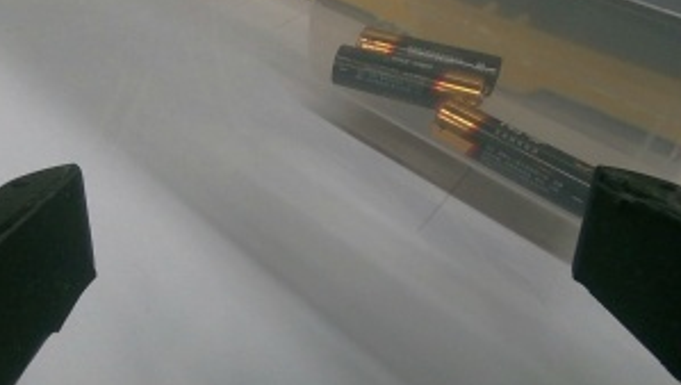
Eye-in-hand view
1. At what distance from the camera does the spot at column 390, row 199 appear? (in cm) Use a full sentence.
The spot at column 390, row 199 lies at roughly 17.7 cm from the camera.
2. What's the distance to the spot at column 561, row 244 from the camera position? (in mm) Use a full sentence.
In camera coordinates, the spot at column 561, row 244 has a depth of 172 mm.
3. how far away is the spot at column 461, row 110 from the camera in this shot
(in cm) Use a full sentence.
From the viewpoint of this photo, the spot at column 461, row 110 is 15.5 cm away.
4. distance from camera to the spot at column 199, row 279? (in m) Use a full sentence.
In this image, the depth of the spot at column 199, row 279 is roughly 0.146 m.
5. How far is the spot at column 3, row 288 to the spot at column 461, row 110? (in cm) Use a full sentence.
Measured in 3D, the distance from the spot at column 3, row 288 to the spot at column 461, row 110 is 12.9 cm.
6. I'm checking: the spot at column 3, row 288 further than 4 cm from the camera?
yes
